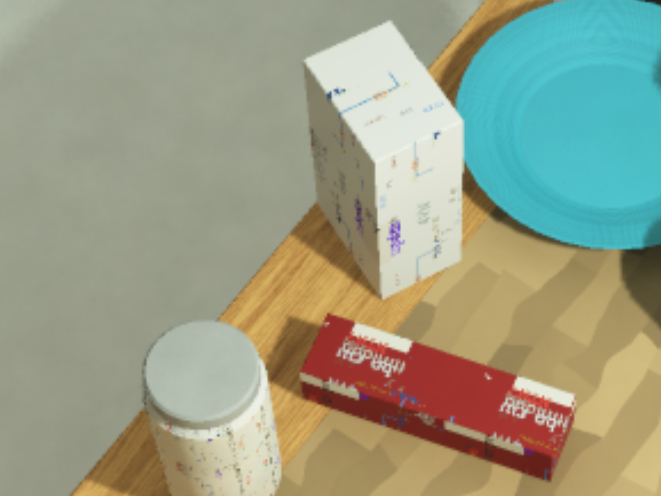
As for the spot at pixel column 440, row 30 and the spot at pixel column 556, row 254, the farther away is the spot at pixel column 440, row 30.
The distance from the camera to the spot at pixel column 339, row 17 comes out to 2.62 m.
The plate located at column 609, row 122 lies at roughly 1.44 m from the camera.
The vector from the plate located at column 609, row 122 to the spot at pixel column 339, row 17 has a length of 1.21 m.
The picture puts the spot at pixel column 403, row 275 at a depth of 1.36 m.
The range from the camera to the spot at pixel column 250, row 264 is 2.42 m.
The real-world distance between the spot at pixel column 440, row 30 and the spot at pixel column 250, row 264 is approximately 0.43 m.
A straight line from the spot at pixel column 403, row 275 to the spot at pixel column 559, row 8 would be 0.26 m long.
